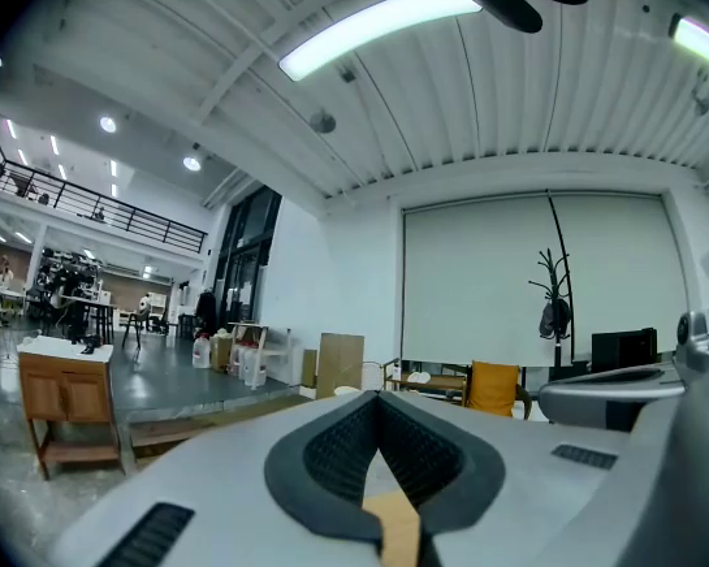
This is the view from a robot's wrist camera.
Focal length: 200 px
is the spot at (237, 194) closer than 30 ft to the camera yes
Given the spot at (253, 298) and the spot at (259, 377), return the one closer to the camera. the spot at (259, 377)
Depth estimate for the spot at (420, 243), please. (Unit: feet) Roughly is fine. 8 ft
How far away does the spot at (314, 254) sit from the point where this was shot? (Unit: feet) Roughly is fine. 10 ft
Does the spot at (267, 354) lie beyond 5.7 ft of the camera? yes
